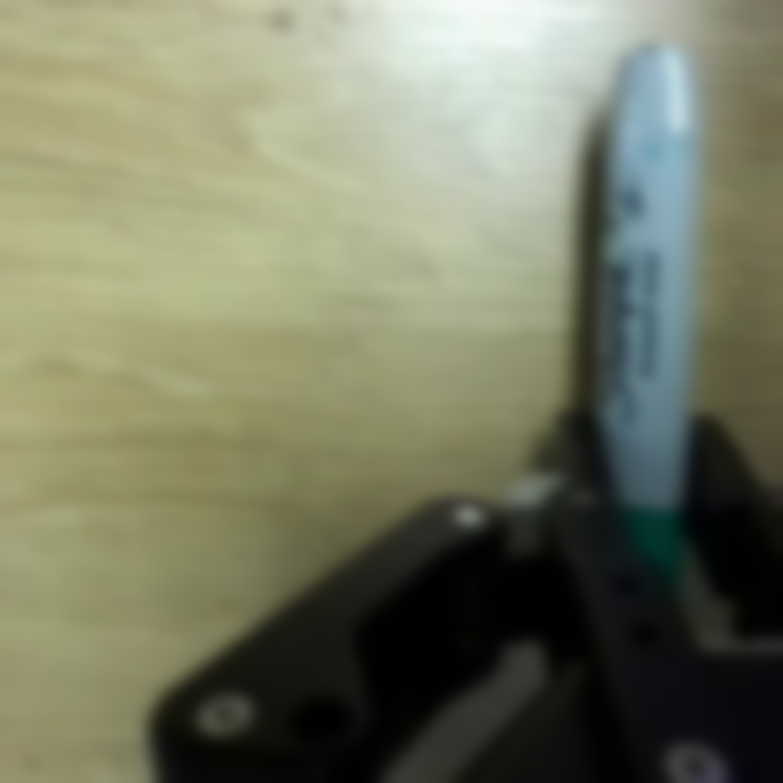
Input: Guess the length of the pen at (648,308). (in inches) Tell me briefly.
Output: Approximately 3.4 inches.
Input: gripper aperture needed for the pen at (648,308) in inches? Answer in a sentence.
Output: My estimate is 0.7 inches.
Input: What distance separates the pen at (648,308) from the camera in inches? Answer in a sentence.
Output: It's roughly 5.8 inches from the lens.
